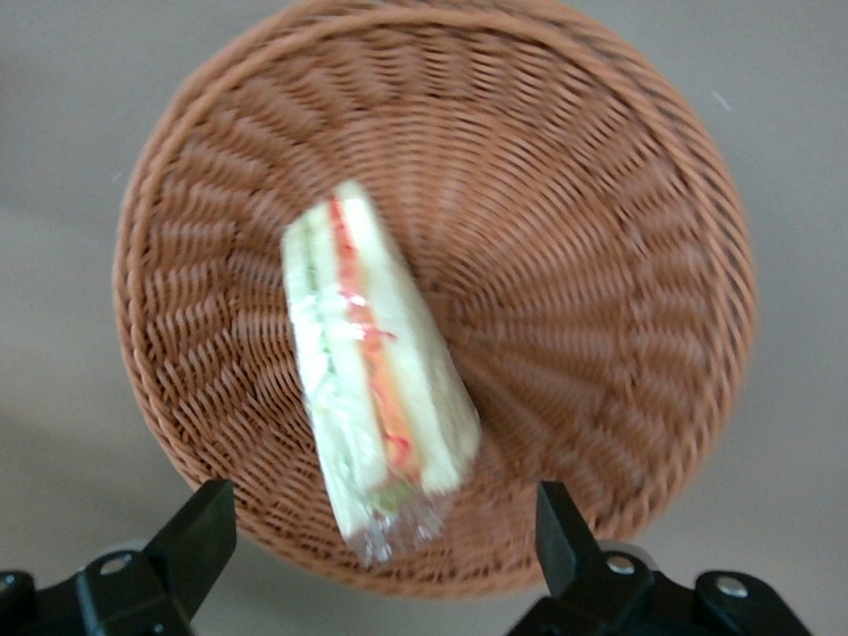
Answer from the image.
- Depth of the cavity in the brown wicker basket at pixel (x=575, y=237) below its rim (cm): 4.5 centimeters
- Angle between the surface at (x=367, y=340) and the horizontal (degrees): 41°
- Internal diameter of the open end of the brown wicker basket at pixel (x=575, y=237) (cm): 27.5 centimeters
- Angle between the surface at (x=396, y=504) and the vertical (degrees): 73°
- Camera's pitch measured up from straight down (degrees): 15°
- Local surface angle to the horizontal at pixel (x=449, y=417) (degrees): 85°
